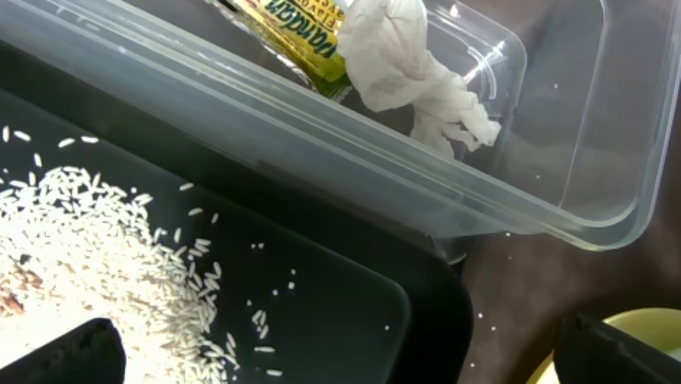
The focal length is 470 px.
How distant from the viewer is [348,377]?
0.690 ft

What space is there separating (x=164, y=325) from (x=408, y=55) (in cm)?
15.2

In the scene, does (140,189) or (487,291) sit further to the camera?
(487,291)

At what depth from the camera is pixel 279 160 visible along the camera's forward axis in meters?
0.180

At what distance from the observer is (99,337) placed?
0.092 m

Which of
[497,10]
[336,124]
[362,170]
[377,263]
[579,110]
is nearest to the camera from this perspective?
[336,124]

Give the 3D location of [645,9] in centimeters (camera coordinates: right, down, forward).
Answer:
(11.6, -6.9, 17.5)

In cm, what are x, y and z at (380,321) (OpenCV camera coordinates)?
(1.8, 6.0, 21.8)

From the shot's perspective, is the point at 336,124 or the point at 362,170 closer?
the point at 336,124

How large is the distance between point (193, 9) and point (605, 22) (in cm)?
18.6

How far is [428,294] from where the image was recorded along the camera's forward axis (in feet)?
0.696

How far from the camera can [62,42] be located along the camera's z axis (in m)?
0.150

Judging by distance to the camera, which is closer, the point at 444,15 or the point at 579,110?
the point at 579,110

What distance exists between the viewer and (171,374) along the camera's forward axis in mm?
192

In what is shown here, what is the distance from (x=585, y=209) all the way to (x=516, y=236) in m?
0.094

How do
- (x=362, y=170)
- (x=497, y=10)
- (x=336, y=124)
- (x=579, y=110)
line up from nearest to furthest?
1. (x=336, y=124)
2. (x=362, y=170)
3. (x=579, y=110)
4. (x=497, y=10)

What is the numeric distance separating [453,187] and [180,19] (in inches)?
6.35

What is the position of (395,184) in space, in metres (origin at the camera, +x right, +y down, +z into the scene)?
(0.018, -0.002, 0.156)

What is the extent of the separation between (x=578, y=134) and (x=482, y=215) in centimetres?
6.5

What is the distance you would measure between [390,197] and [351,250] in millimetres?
48

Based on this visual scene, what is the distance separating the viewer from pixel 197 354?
19.6 centimetres

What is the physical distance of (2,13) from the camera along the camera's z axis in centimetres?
14.8

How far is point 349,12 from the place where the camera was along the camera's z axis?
7.69 inches
